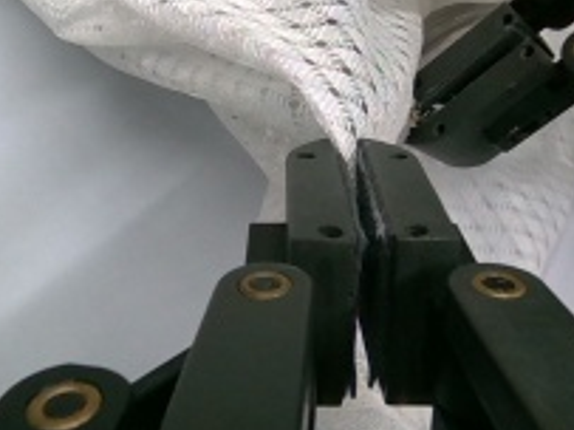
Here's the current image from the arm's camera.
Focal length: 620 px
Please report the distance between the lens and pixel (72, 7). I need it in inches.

5.2 inches

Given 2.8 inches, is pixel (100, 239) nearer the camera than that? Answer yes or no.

No

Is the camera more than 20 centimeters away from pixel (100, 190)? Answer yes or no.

No

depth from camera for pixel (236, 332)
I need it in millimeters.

66 millimeters

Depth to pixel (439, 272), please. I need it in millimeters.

82 millimeters

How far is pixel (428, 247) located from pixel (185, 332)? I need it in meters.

0.085 meters

